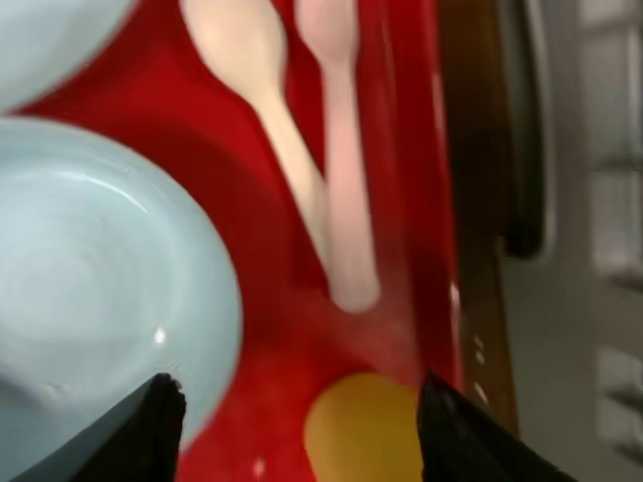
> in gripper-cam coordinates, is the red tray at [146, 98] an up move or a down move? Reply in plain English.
Direction: up.
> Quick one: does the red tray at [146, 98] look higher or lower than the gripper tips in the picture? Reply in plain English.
In the picture, the red tray at [146, 98] appears higher than the gripper tips.
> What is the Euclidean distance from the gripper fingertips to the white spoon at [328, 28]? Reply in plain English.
139mm from the fingertips.
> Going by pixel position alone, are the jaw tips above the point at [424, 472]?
Yes.
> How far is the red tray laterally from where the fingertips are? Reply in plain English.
From here, 56mm to the left.
